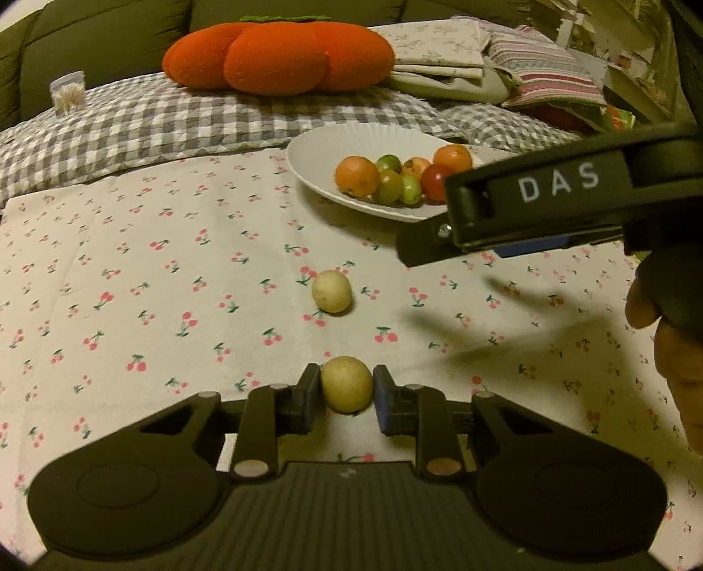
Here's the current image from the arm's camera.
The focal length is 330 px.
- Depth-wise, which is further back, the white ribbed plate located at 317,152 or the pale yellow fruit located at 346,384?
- the white ribbed plate
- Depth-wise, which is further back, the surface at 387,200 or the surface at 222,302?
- the surface at 387,200
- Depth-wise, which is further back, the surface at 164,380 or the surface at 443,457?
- the surface at 164,380
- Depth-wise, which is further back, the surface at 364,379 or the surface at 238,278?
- the surface at 238,278
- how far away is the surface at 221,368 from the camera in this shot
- 6.4 inches
